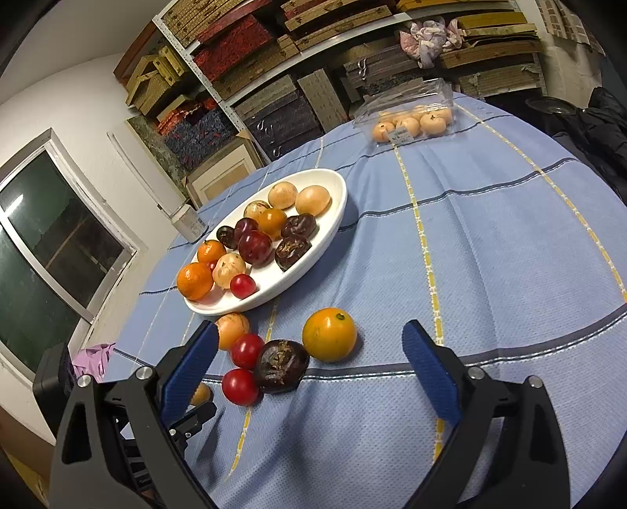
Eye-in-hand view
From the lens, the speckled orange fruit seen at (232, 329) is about 205 millimetres away.
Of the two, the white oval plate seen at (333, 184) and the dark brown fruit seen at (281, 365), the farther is the white oval plate.
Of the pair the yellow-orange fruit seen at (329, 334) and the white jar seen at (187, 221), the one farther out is the white jar.
